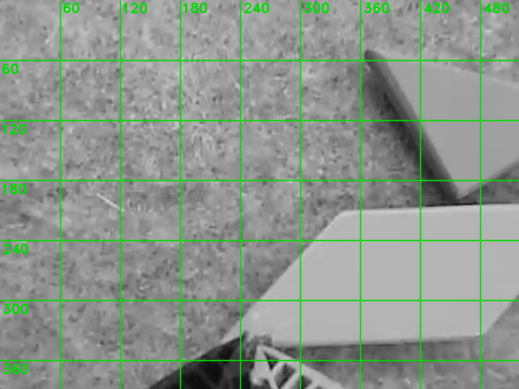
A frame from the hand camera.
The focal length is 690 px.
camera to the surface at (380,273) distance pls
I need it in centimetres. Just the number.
12.6
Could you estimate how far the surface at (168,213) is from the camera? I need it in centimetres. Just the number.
13.8
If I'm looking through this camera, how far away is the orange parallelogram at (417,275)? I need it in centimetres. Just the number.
12.5
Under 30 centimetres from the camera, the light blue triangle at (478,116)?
yes
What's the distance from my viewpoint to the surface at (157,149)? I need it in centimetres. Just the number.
14.0
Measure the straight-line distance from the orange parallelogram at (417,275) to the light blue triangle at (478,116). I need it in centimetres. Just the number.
3.2
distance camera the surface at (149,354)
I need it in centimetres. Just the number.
13.4
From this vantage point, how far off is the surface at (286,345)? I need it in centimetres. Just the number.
12.4
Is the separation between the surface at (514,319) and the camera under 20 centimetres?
yes
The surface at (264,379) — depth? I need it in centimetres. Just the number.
11.1
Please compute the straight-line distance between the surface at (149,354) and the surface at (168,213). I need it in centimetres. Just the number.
2.8
